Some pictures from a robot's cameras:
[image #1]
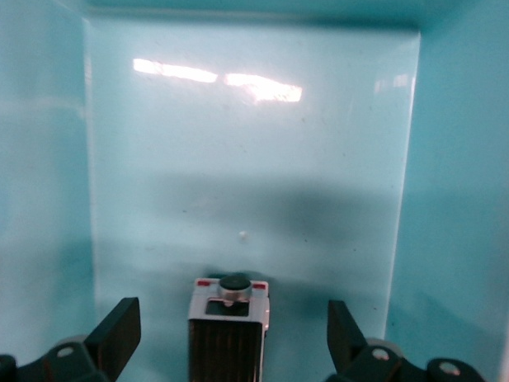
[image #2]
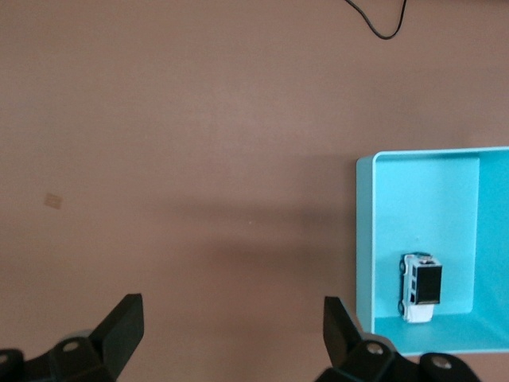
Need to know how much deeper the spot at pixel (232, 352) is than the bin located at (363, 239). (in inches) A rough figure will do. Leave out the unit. 3
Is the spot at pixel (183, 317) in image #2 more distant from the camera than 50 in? No
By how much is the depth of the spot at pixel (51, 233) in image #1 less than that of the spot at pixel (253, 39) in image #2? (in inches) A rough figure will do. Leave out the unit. 13
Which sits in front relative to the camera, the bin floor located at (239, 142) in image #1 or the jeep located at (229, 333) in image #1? jeep
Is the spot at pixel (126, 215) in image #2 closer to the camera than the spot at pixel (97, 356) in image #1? No
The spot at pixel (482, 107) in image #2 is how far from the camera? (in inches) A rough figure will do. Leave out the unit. 21
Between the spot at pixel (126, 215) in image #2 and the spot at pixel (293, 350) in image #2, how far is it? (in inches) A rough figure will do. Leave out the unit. 16
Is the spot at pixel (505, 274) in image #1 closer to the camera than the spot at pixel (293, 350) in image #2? Yes
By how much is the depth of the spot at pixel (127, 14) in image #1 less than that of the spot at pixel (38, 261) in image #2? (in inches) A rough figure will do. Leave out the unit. 14
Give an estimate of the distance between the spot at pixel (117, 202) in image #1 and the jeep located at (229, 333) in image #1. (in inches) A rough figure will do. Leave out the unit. 5
